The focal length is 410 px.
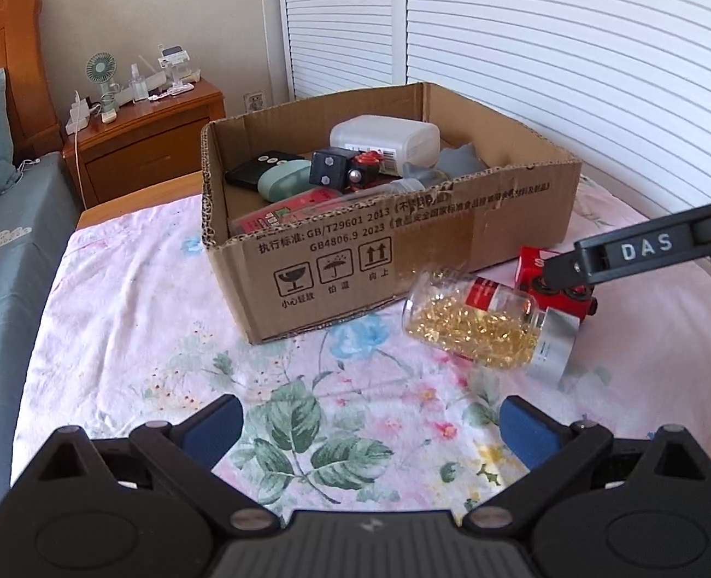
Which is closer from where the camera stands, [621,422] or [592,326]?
[621,422]

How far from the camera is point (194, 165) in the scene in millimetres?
1082

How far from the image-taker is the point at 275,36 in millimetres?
1289

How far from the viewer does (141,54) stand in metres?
1.09

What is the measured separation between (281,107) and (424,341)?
29.5 centimetres

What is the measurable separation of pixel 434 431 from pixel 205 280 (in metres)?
0.20

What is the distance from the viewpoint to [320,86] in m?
1.20

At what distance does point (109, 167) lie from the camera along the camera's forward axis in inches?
36.62

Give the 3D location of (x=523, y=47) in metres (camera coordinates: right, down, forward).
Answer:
(0.250, -0.370, 0.503)

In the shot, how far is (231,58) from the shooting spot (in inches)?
50.54

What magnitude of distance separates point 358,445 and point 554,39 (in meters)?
0.57

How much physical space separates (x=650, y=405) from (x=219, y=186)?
360mm

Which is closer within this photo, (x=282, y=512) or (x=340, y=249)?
(x=282, y=512)

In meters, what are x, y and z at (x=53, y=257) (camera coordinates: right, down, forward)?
(-0.616, -0.070, 0.661)

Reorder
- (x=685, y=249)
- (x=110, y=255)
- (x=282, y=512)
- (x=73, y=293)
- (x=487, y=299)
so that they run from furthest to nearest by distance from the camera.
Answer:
(x=110, y=255) → (x=73, y=293) → (x=487, y=299) → (x=282, y=512) → (x=685, y=249)

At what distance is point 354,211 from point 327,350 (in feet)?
0.28

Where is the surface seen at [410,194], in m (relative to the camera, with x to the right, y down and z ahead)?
(0.029, -0.051, 0.216)

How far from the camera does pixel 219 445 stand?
11.9cm

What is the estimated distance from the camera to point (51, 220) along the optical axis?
2.283 feet

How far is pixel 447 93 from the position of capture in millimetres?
387

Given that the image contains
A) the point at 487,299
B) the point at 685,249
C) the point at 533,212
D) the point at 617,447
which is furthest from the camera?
the point at 533,212

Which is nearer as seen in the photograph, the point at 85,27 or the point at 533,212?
the point at 533,212

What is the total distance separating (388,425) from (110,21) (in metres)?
1.48
